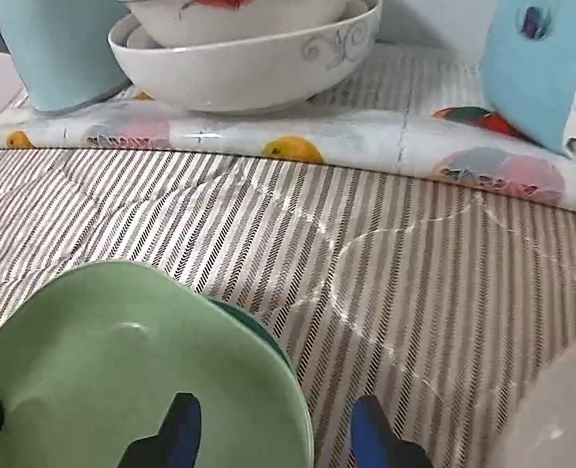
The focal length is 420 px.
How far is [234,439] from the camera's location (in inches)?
5.48

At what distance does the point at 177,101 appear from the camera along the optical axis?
0.256 m

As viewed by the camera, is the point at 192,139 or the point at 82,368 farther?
the point at 192,139

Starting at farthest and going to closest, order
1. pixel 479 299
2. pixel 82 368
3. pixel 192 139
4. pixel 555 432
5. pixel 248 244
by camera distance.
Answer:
pixel 192 139 → pixel 248 244 → pixel 479 299 → pixel 82 368 → pixel 555 432

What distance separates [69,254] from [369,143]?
7.73 inches

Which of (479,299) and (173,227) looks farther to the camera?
(173,227)

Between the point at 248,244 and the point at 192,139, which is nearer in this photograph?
the point at 248,244

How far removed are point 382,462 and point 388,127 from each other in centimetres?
19.8

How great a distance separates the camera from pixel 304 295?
205 millimetres

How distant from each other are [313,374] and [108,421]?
93 mm

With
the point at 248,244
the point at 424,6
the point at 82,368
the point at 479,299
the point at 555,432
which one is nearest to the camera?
the point at 555,432

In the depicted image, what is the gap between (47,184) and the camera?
288 mm

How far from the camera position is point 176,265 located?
0.226 m

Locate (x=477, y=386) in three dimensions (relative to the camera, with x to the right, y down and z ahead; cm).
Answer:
(8.7, 6.6, 16.7)

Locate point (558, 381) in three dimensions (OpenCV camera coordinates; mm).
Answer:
(91, 45, 112)

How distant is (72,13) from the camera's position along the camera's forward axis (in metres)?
0.285

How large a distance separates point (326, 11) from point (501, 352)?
0.727 feet

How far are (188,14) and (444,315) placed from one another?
0.216 meters

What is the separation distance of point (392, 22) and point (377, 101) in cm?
12.5

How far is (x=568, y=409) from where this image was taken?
0.121m

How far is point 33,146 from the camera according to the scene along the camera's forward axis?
314 millimetres

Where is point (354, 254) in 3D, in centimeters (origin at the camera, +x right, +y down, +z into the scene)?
(3.5, 1.0, 21.8)

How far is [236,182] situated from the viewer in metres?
0.259
